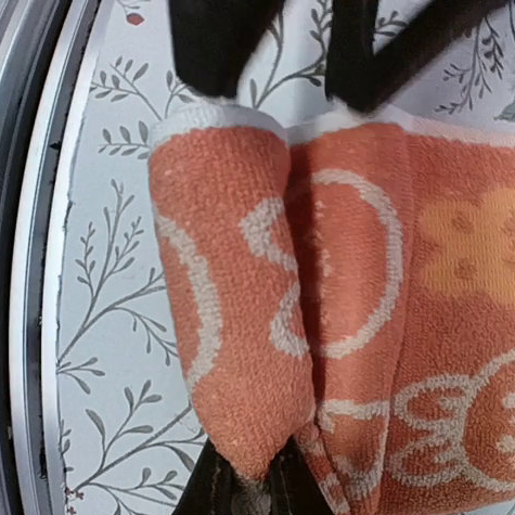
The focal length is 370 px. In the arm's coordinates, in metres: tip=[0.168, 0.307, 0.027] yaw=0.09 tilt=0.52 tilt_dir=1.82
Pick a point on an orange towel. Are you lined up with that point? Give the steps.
Orange towel: pixel (364, 271)
Where the gripper would land: (256, 422)
Error right in the picture ≈ 0.029 m
Error up in the picture ≈ 0.048 m
Picture right, in the arm's axes = (cos(yaw), sin(yaw)) = (cos(0.09), sin(0.09)) = (0.996, 0.090)
Picture up, in the arm's axes = (-sin(yaw), cos(yaw)) = (-0.090, 0.996)
Move = error right × picture right + error up × picture up = 0.029 × (0.996, 0.090) + 0.048 × (-0.090, 0.996) = (0.025, 0.050) m
New position = tip + move = (0.168, 0.307) + (0.025, 0.050) = (0.193, 0.357) m
Distance to move = √(0.025² + 0.050²) = 0.056 m
Lined up (within 0.02 m)? 0.056 ≥ 0.02, so no
